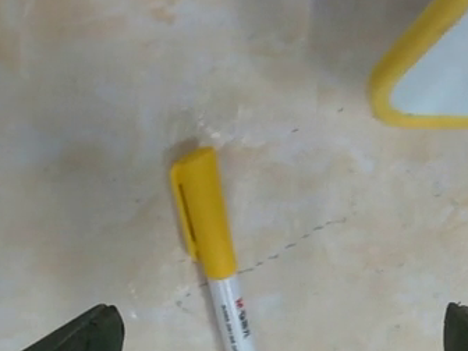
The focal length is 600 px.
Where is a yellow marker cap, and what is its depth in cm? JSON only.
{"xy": [195, 178], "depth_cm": 18.3}
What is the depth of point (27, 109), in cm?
16.3
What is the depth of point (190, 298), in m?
0.203
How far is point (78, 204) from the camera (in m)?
0.177
